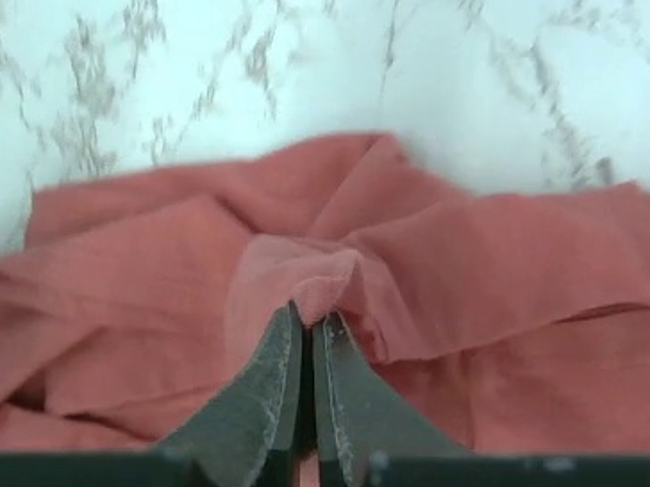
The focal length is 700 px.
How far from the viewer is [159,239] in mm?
332

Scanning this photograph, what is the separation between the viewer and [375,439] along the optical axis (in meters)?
0.082

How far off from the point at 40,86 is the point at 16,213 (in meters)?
0.078

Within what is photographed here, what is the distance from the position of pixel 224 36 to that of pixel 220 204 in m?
0.111

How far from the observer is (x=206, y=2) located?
1.306ft

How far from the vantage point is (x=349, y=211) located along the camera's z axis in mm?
311

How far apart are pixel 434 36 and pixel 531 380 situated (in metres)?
0.182

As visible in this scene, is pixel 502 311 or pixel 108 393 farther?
pixel 108 393

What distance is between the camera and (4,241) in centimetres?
39.1

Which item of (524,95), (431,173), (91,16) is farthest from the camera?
(91,16)

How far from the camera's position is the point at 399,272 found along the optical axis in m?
0.286

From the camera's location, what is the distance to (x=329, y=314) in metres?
0.140

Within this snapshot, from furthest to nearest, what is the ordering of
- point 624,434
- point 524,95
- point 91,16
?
point 91,16
point 524,95
point 624,434

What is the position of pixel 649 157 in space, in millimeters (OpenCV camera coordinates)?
(152, -40, 326)

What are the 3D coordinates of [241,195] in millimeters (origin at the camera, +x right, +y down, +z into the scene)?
(-40, -24, 340)

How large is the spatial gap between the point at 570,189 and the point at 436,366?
0.354ft

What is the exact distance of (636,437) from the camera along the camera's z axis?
0.912 feet

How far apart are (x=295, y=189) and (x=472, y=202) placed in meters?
0.089

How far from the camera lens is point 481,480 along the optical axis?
3.4 centimetres

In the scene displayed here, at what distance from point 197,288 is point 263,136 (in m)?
0.093

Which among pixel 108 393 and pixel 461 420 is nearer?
pixel 461 420

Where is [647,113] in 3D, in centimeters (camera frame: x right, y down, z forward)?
(15.3, -6.2, 33.0)

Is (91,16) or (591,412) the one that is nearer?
(591,412)
